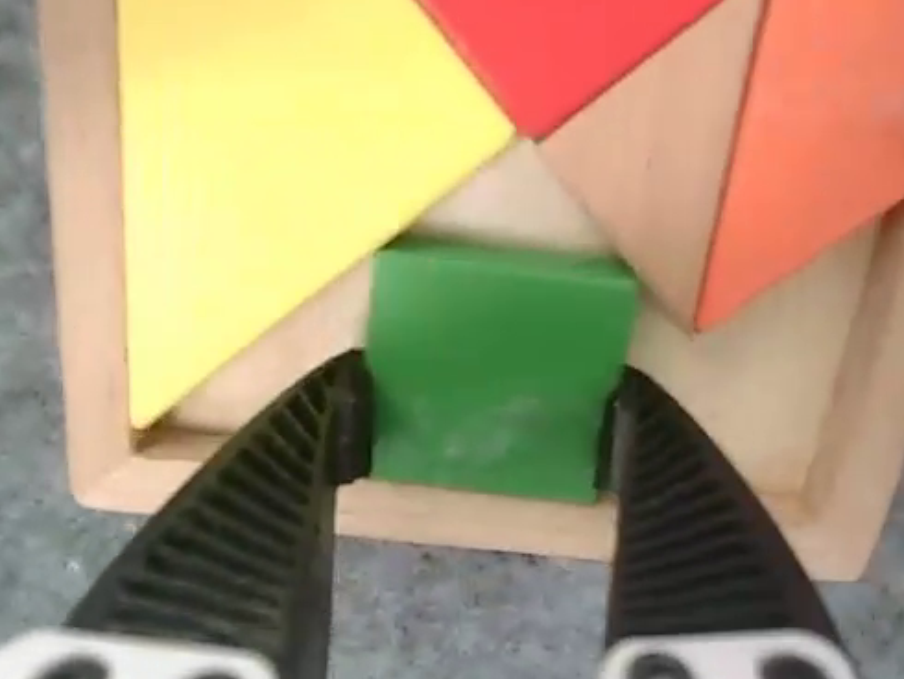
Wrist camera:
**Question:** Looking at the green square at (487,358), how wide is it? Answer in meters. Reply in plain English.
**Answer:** The green square at (487,358) measures 0.039 m across.

